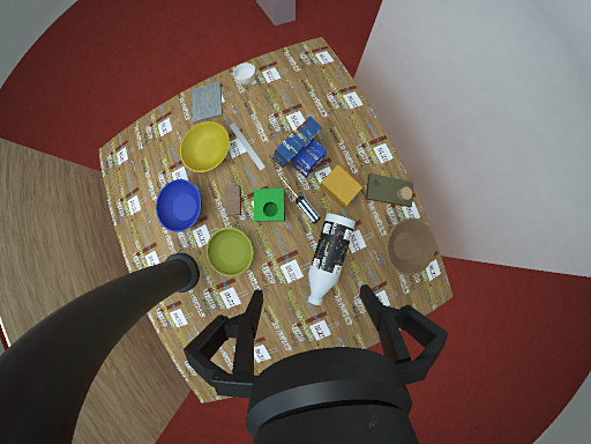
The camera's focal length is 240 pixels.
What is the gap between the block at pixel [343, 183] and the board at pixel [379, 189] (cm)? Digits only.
2.1

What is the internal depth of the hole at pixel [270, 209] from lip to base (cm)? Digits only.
3.2

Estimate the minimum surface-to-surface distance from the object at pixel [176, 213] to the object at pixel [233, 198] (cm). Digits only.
5.1

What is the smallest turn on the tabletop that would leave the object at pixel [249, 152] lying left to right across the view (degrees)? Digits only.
55

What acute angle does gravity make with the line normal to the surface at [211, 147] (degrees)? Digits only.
0

